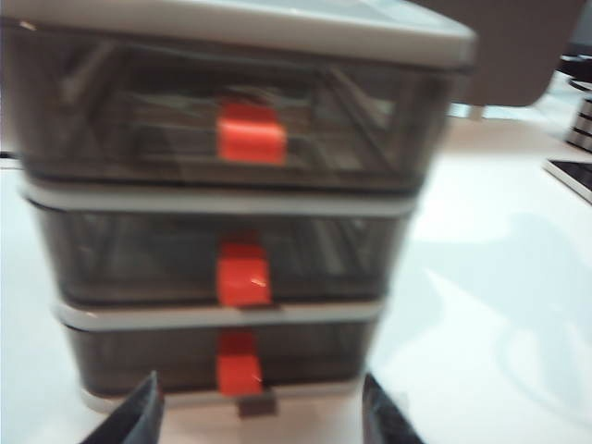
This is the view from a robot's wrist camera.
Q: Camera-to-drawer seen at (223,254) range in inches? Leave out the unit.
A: 5.5
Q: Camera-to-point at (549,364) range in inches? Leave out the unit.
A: 9.0
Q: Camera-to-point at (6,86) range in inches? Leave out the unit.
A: 4.2
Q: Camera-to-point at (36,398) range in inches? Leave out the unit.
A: 6.9
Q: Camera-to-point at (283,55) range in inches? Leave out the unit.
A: 4.3
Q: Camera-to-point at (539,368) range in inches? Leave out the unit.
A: 8.9
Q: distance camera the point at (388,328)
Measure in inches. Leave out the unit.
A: 9.3
